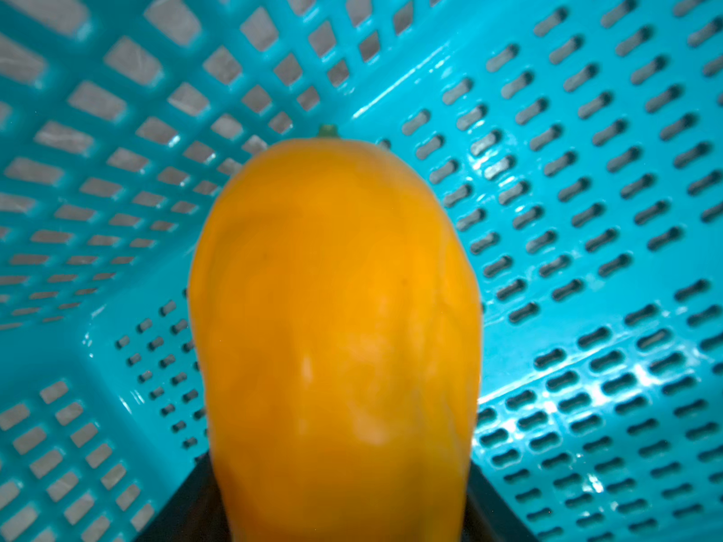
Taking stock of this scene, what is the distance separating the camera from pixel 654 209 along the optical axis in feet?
0.341

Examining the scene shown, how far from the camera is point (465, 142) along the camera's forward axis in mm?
102

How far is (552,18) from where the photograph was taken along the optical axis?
3.74 inches

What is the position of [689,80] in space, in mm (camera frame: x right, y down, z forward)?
(93, -51, 94)

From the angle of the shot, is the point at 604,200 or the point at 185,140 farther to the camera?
the point at 604,200

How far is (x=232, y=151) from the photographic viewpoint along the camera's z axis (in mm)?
87

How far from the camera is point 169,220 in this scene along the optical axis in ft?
0.322

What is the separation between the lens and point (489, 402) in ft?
0.391

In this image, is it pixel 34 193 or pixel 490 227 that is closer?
pixel 34 193

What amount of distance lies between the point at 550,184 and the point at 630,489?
0.110 meters

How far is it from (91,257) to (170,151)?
0.171 ft

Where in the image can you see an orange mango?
(335, 305)

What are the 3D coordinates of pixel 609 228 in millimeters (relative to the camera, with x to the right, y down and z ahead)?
(80, -13, 106)

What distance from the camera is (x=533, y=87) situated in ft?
0.318

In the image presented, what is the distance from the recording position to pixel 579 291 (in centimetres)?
10.9

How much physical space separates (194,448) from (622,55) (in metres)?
0.211

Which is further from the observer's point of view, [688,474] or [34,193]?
[688,474]

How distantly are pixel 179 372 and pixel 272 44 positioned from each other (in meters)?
0.127
